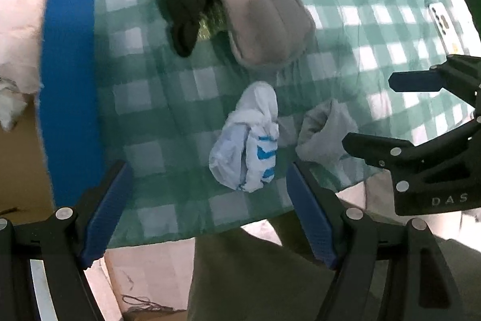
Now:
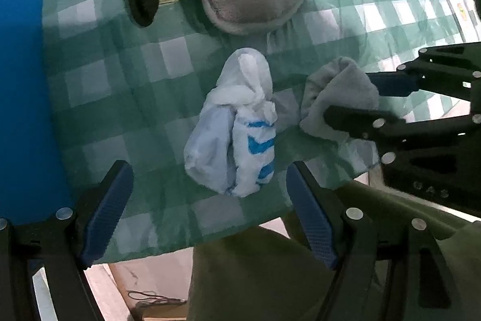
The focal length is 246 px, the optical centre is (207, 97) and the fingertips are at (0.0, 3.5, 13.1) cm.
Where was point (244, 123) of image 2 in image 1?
[255, 137]
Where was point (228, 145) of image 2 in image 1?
[242, 152]
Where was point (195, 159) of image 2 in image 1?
[218, 160]
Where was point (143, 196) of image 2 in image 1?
[170, 190]
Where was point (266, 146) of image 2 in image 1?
[269, 154]
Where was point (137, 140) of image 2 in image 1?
[170, 145]
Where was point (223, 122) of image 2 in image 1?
[240, 135]
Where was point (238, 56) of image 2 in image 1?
[253, 88]
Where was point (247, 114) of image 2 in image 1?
[258, 131]
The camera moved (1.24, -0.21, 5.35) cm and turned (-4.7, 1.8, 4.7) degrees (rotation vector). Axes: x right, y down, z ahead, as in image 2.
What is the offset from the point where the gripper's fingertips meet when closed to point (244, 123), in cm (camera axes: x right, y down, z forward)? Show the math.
In image 1: (255, 137)
Lens distortion: small
With the camera's turn undone = (255, 137) rotated by (4.7, -1.8, -4.7) degrees = (249, 113)
Disparity in y = 113 - 123 = -10 px
Pixels from centre = 113 - 97 = 16 px
Depth = (focal length · move down - pixels from centre · move ahead) / disparity = (246 · (-0.21) - 16 · 5.35) / (-10) = (-51.66 - 85.6) / (-10) = -137.26 / (-10) = 13.7 cm
Right of the camera = (x - centre x) · depth / focal length = (244 - 207) · 13.7 / 246 = 2.1 cm
Down from the camera = (y - centre y) · depth / focal length = (123 - 97) · 13.7 / 246 = 1.4 cm
Offset = (right, down, depth) - fingertips = (2.1, 1.4, 13.7) - (0.0, 3.5, 13.1) = (2.1, -2.1, 0.6) cm
Would the fingertips close on that exact spot? maybe
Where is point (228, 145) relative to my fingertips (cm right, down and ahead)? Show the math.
In image 1: (242, 152)
Lens distortion: small
With the camera's turn undone = (242, 152) rotated by (4.7, -1.8, -4.7) degrees = (237, 128)
Disparity in y = 128 - 145 = -17 px
Pixels from centre = 128 - 97 = 31 px
Depth = (focal length · move down - pixels from centre · move ahead) / disparity = (246 · (-0.21) - 31 · 5.35) / (-17) = (-51.66 - 165.85) / (-17) = -217.51 / (-17) = 12.8 cm
Right of the camera = (x - centre x) · depth / focal length = (228 - 207) · 12.8 / 246 = 1.1 cm
Down from the camera = (y - centre y) · depth / focal length = (145 - 97) · 12.8 / 246 = 2.5 cm
Offset = (right, down, depth) - fingertips = (1.1, 2.5, 12.8) - (0.0, 3.5, 13.1) = (1.1, -1.0, -0.3) cm
Would the fingertips close on that exact spot? yes
